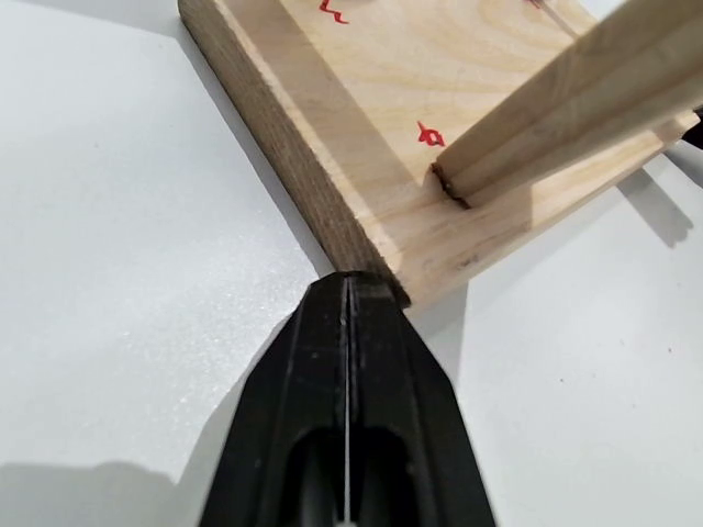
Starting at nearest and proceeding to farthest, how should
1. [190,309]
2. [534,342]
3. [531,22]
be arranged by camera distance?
[190,309], [534,342], [531,22]

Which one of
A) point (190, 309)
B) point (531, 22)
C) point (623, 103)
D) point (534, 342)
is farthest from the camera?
point (531, 22)

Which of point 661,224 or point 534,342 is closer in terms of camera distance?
point 534,342

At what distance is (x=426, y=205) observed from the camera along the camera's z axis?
3.80 inches

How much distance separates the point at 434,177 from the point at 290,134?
45mm

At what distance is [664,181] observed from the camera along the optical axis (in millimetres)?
221

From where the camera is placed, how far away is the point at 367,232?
8.6 centimetres

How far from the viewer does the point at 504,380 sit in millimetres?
111

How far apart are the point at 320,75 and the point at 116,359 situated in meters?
0.098

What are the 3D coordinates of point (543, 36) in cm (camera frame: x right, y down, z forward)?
(10.2, -12.3, 17.4)

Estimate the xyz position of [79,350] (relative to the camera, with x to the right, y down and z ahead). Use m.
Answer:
(-0.062, 0.018, 0.076)

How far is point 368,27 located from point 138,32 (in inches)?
3.35

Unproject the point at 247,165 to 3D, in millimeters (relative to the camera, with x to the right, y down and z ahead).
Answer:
(-35, -36, 113)

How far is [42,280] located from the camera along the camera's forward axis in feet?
0.259

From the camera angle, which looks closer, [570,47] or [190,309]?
[570,47]

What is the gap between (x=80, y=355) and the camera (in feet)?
0.249

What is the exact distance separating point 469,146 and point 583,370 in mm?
97

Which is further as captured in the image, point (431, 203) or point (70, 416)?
point (431, 203)

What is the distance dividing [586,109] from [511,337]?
0.078 m

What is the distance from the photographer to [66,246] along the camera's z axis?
83mm

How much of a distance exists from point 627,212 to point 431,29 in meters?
0.150

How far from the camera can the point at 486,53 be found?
146mm

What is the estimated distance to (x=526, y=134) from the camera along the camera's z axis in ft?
0.248
